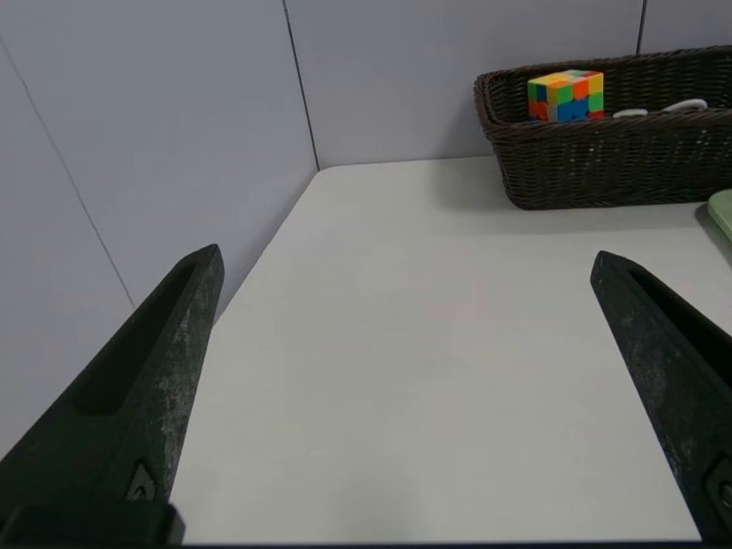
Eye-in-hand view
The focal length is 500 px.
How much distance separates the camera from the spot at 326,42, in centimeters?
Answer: 60.6
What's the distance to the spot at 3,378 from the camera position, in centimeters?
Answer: 26.0
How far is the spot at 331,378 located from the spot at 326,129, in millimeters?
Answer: 417
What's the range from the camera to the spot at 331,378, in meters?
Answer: 0.350
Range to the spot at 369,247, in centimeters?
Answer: 49.6
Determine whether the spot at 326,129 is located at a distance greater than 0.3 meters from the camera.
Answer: yes
